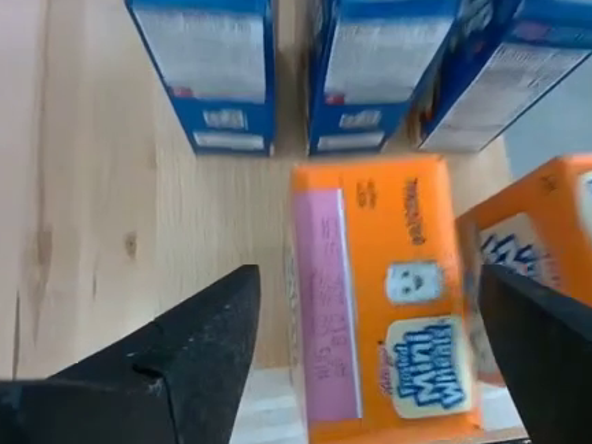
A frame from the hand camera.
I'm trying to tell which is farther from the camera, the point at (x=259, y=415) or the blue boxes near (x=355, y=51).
The farther one is the point at (x=259, y=415).
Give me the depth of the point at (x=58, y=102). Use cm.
It's roughly 40.3 cm from the lens.
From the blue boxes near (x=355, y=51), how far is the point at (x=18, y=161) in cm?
approx 34.9 cm
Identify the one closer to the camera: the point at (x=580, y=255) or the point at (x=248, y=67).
Looks like the point at (x=580, y=255).
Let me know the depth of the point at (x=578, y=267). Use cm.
The camera is 11.7 cm from the point at (x=578, y=267).
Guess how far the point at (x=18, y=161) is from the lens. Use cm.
Roughly 39.0 cm from the viewpoint.
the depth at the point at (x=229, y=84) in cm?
16.7 cm, roughly.
